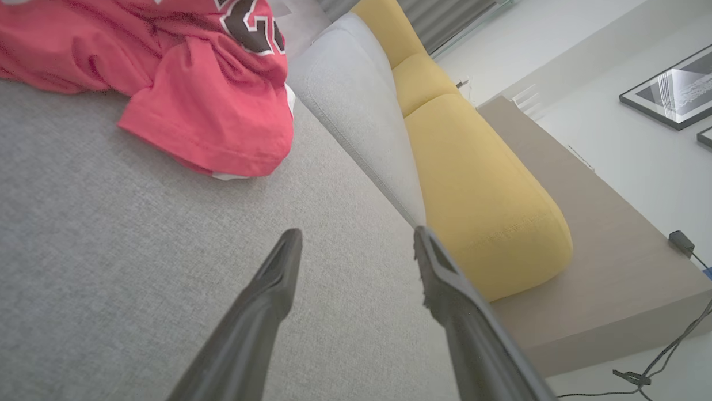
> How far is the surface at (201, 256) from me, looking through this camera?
18.1 centimetres
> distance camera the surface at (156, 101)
17.5 centimetres
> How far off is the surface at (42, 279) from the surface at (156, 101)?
11.4 centimetres
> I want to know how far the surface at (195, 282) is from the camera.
17.1 centimetres
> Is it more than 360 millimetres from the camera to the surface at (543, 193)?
Yes
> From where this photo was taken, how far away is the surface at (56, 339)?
11.5 centimetres
